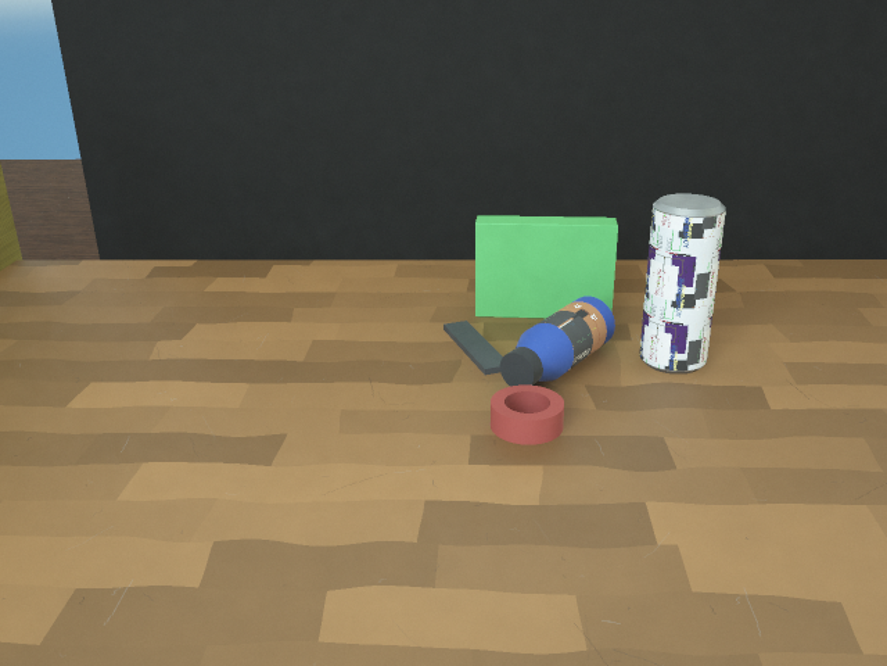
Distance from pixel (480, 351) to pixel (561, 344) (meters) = 0.09
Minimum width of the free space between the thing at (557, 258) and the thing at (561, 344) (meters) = 0.04
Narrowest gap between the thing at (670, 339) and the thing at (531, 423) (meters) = 0.11
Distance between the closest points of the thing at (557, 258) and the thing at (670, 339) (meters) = 0.07
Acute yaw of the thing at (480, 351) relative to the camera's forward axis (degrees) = 20
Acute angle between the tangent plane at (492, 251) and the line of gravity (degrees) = 0
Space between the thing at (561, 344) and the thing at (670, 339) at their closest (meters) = 0.02
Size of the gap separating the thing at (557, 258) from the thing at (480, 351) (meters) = 0.02
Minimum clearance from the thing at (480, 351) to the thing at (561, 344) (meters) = 0.01
